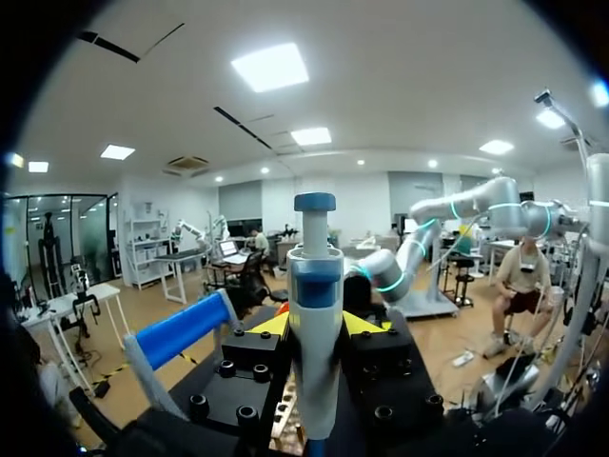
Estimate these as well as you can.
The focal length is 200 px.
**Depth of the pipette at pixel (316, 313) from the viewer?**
7.9 centimetres

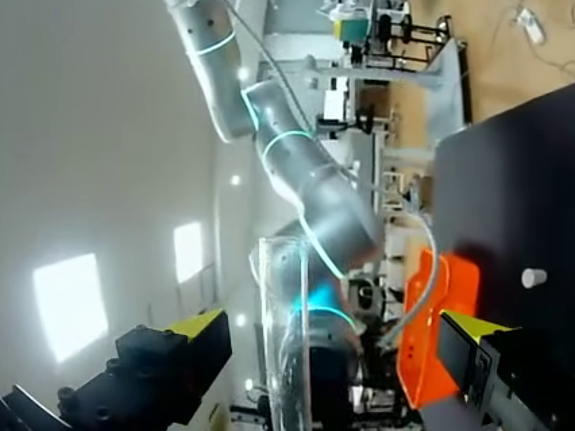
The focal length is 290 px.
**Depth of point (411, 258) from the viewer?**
322.3 centimetres

